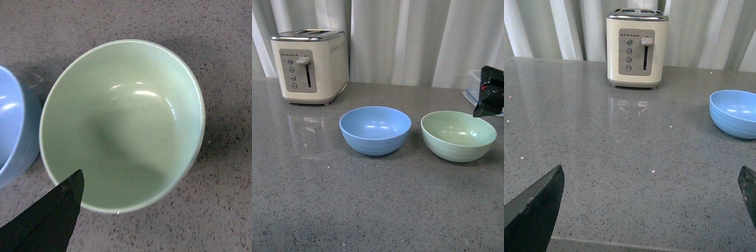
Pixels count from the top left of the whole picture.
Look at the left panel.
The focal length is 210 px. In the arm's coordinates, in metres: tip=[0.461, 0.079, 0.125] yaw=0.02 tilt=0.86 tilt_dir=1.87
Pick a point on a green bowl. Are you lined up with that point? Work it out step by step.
Green bowl: pixel (121, 126)
Spot straight below the gripper: (176, 179)
Error right in the image ≈ -0.063 m
Error up in the image ≈ 0.055 m
Image right, in the arm's axes = (cos(yaw), sin(yaw)) = (cos(0.02), sin(0.02)) = (1.000, 0.020)
Image up, in the arm's axes = (-sin(yaw), cos(yaw)) = (-0.020, 1.000)
Move = error right · image right + error up · image up = -0.063 · (1.000, 0.020) + 0.055 · (-0.020, 1.000) = (-0.064, 0.054) m
Goal = tip + move = (0.461, 0.079) + (-0.064, 0.054) = (0.397, 0.133) m
Distance to move = √((-0.064)² + 0.054²) = 0.084 m
Lined up (within 0.02 m)? 0.084 ≥ 0.02, so no
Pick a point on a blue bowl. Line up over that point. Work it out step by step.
Blue bowl: pixel (0, 126)
Spot straight below the gripper: (176, 179)
Error right in the image ≈ -0.222 m
Error up in the image ≈ 0.065 m
Image right, in the arm's axes = (cos(yaw), sin(yaw)) = (cos(0.02), sin(0.02)) = (1.000, 0.020)
Image up, in the arm's axes = (-sin(yaw), cos(yaw)) = (-0.020, 1.000)
Move = error right · image right + error up · image up = -0.222 · (1.000, 0.020) + 0.065 · (-0.020, 1.000) = (-0.223, 0.061) m
Goal = tip + move = (0.461, 0.079) + (-0.223, 0.061) = (0.238, 0.140) m
Distance to move = √((-0.223)² + 0.061²) = 0.231 m
Already lined up (within 0.02 m)? 0.231 ≥ 0.02, so no
